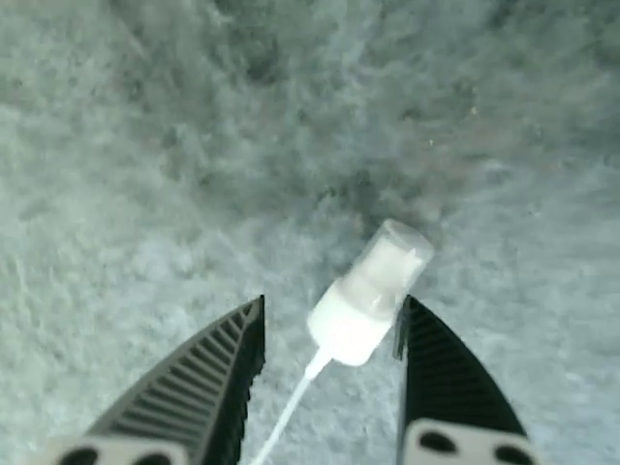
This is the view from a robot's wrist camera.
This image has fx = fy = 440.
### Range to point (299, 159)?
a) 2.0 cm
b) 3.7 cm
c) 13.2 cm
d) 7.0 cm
c

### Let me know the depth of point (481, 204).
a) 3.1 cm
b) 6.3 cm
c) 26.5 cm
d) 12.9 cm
d

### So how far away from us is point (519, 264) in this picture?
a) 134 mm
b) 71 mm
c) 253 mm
a

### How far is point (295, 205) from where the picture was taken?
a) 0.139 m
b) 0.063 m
a

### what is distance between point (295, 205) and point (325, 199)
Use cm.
1.0 cm

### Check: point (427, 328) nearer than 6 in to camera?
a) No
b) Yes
b

